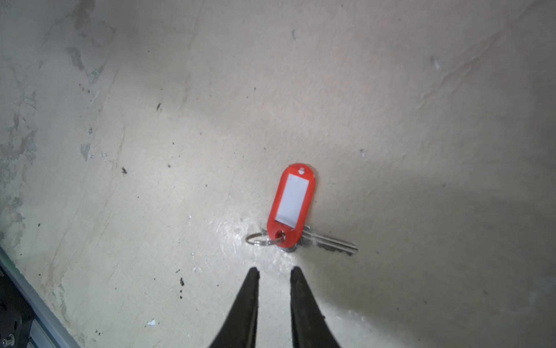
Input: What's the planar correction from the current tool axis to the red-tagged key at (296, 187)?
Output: right: 0.6 in, up: 1.0 in
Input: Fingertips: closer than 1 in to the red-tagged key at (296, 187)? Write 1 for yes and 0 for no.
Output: 0
